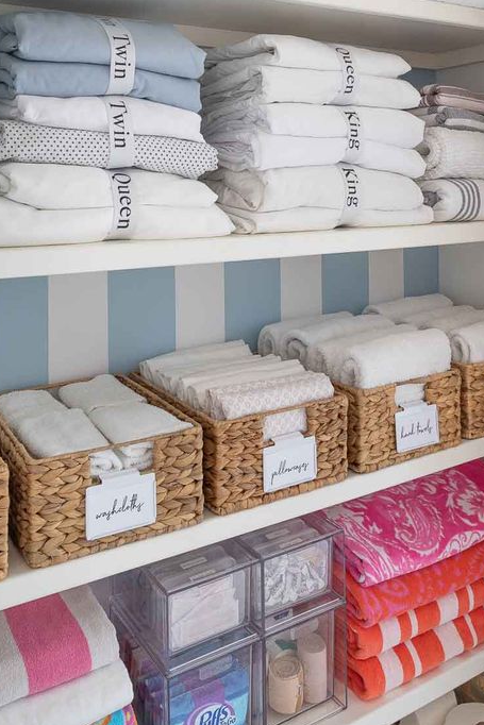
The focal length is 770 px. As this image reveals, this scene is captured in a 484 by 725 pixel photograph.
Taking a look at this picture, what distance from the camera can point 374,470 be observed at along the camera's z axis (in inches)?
45.1

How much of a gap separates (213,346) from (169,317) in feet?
0.29

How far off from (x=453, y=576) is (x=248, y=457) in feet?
1.69

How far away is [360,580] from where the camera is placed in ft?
3.95

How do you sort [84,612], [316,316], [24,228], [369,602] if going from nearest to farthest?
[24,228], [84,612], [369,602], [316,316]

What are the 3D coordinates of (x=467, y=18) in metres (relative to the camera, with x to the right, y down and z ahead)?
(0.35, -0.53, 1.19)

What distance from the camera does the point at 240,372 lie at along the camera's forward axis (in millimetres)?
1132

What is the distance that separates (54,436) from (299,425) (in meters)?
0.34

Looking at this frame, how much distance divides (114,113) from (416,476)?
691 millimetres

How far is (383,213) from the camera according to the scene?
1.15m

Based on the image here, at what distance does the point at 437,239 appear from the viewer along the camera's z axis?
120cm

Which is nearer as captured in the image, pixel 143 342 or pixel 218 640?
pixel 218 640

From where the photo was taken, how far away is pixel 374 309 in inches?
58.3

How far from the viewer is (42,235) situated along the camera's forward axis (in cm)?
84

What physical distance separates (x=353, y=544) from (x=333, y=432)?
24cm

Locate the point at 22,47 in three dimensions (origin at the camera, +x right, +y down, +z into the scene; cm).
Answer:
(-24, -35, 86)

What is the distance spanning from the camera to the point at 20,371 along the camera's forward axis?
1159 mm

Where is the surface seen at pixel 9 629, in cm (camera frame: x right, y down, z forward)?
(-30, 34, 97)

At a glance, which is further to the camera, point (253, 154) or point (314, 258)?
point (314, 258)

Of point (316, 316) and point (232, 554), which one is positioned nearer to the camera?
point (232, 554)

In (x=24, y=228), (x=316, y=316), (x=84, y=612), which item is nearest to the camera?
(x=24, y=228)

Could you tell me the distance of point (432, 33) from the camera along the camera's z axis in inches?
52.2

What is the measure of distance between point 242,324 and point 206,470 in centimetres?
42
